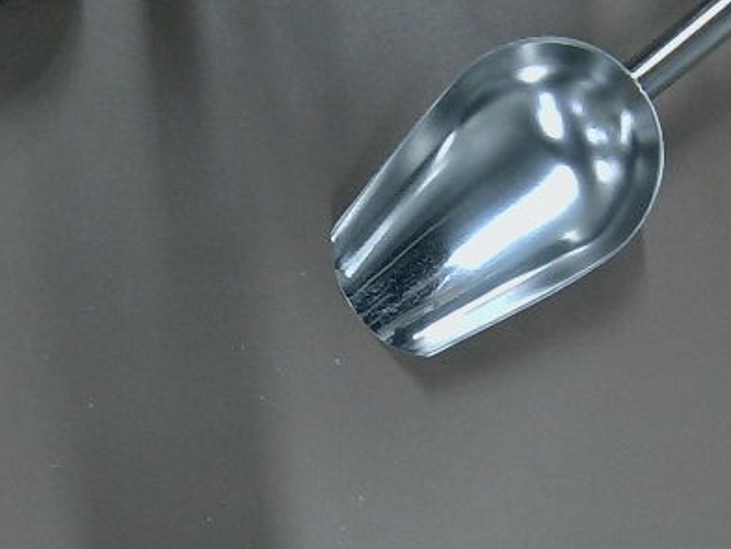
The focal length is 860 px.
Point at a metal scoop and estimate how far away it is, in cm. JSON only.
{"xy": [525, 175], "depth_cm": 36.1}
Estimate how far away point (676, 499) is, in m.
0.389
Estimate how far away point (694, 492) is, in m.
0.389
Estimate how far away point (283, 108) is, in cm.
39.2
